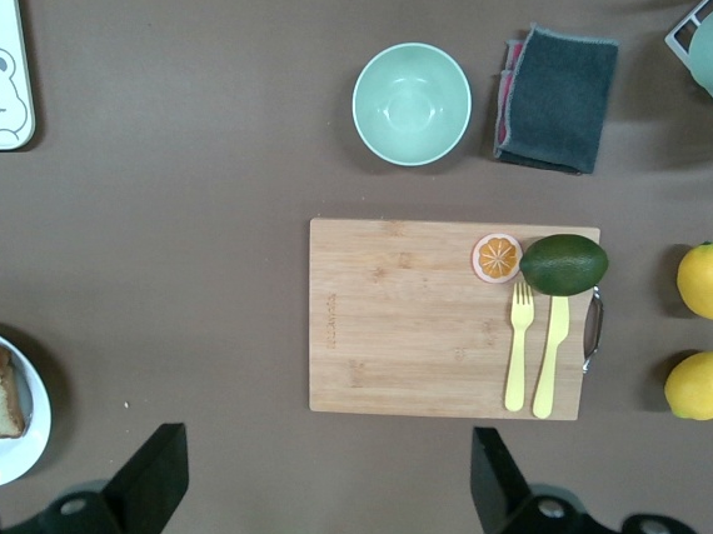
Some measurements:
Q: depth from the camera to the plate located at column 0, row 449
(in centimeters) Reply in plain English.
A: From where the picture was taken, the plate located at column 0, row 449 is about 62.9 cm away.
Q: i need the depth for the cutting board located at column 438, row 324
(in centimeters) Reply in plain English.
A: In camera coordinates, the cutting board located at column 438, row 324 has a depth of 56.6 cm.
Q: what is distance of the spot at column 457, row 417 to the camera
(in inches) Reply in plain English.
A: From where the picture was taken, the spot at column 457, row 417 is about 23.2 in away.
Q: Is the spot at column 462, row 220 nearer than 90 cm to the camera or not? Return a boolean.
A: True
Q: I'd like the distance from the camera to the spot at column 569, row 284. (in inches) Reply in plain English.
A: The distance between the lens and the spot at column 569, row 284 is 19.3 in.
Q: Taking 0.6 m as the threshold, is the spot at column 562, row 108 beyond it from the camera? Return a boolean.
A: False
